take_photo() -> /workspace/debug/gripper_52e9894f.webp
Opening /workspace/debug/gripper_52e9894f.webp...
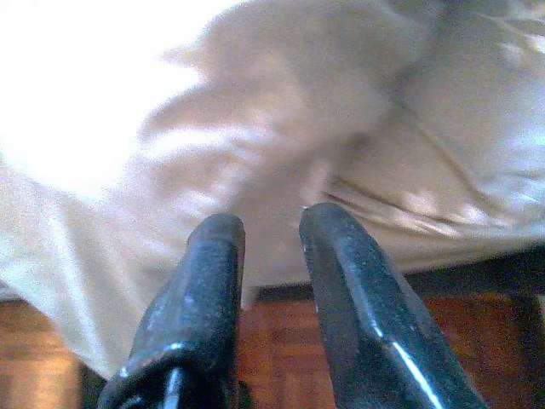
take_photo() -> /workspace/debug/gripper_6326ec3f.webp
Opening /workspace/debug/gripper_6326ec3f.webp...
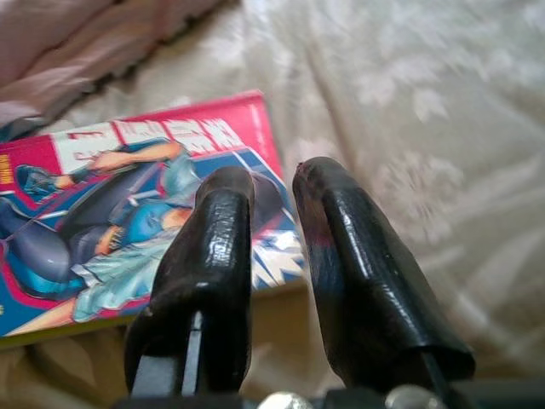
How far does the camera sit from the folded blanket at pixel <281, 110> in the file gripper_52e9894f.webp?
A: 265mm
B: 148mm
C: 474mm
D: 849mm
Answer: B: 148mm
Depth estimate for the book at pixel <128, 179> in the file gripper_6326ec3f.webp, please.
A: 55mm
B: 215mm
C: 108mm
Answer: B: 215mm
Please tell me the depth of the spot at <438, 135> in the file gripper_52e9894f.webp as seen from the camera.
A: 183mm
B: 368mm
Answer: A: 183mm
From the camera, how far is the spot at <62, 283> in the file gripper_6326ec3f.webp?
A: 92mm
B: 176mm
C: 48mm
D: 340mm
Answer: B: 176mm
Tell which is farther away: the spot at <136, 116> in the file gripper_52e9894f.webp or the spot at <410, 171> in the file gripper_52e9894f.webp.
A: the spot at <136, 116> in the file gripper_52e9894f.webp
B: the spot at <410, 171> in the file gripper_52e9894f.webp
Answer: B: the spot at <410, 171> in the file gripper_52e9894f.webp
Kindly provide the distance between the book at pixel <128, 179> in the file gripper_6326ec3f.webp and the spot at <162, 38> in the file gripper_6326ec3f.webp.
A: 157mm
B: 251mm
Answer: A: 157mm
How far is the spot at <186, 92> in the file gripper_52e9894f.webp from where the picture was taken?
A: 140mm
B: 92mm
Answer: A: 140mm
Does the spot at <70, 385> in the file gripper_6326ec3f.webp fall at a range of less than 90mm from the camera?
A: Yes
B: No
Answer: B: No
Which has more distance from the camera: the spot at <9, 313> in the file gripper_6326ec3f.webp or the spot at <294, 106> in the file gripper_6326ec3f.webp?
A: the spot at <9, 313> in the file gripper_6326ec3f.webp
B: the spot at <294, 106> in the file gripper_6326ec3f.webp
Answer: B: the spot at <294, 106> in the file gripper_6326ec3f.webp
